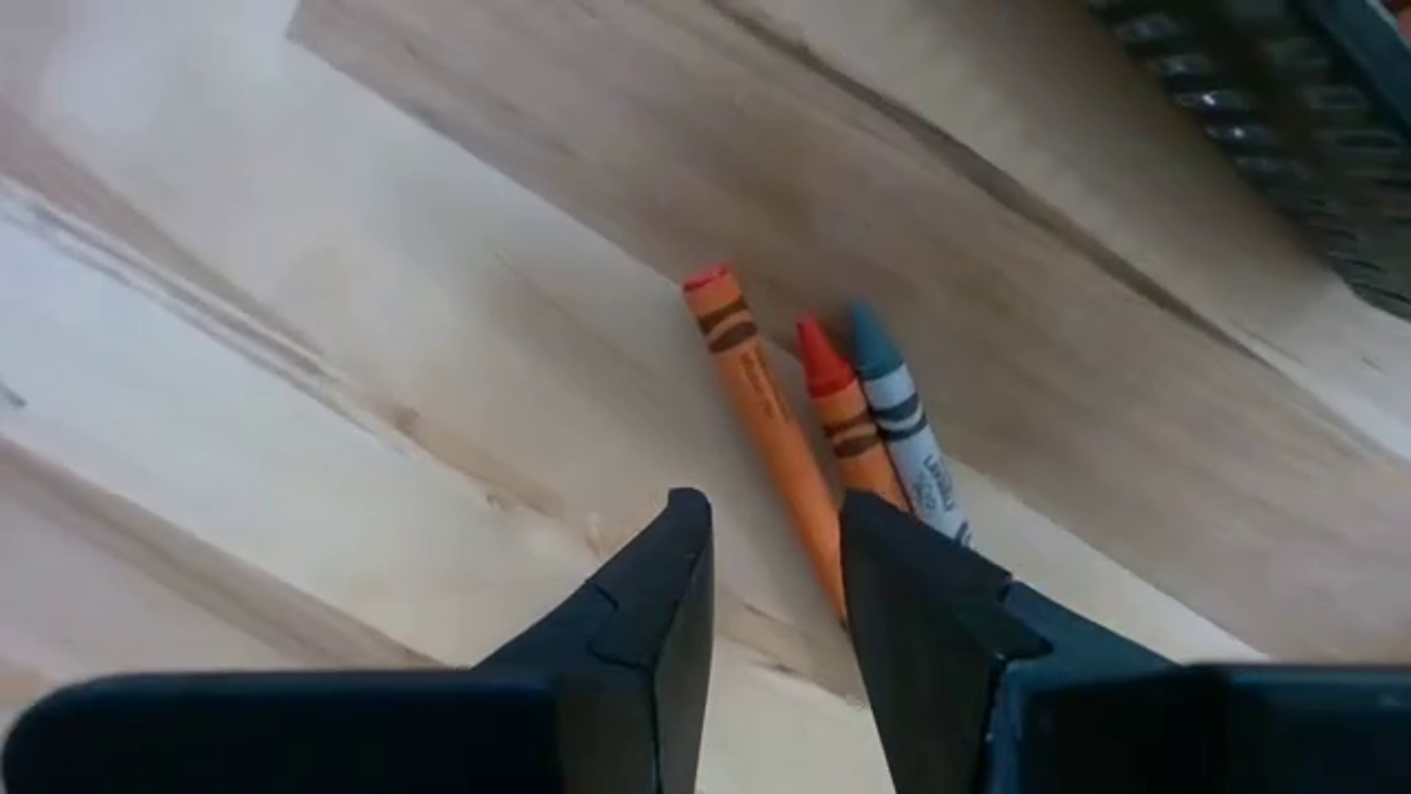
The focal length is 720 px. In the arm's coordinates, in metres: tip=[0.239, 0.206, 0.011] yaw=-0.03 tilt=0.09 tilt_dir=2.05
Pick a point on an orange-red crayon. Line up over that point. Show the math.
Orange-red crayon: at (713, 290)
Going straight down, the gripper lands at: (785, 478)
Error right in the picture ≈ -0.012 m
Error up in the picture ≈ 0.033 m
Picture right, in the arm's axes = (cos(yaw), sin(yaw)) = (cos(-0.03), sin(-0.03)) = (1.000, -0.030)
Picture up, in the arm's axes = (-sin(yaw), cos(yaw)) = (0.030, 1.000)
Move = error right * picture right + error up * picture up = -0.012 * (1.000, -0.030) + 0.033 * (0.030, 1.000) = (-0.011, 0.033) m
Goal = tip + move = (0.239, 0.206) + (-0.011, 0.033) = (0.228, 0.239) m
Distance to move = sqrt((-0.011)^2 + 0.033^2) = 0.035 m
Lined up before moving (within 0.02 m)? 0.035 >= 0.02, so no
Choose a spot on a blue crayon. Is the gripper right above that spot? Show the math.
Blue crayon: at (889, 387)
Going straight down, the gripper lands at: (785, 478)
Error right in the picture ≈ 0.017 m
Error up in the picture ≈ 0.017 m
Picture right, in the arm's axes = (cos(yaw), sin(yaw)) = (cos(-0.03), sin(-0.03)) = (1.000, -0.030)
Picture up, in the arm's axes = (-sin(yaw), cos(yaw)) = (0.030, 1.000)
Move = error right * picture right + error up * picture up = 0.017 * (1.000, -0.030) + 0.017 * (0.030, 1.000) = (0.018, 0.016) m
Goal = tip + move = (0.239, 0.206) + (0.018, 0.016) = (0.257, 0.222) m
Distance to move = sqrt(0.018^2 + 0.016^2) = 0.024 m
Lined up (within 0.02 m)? 0.024 >= 0.02, so no
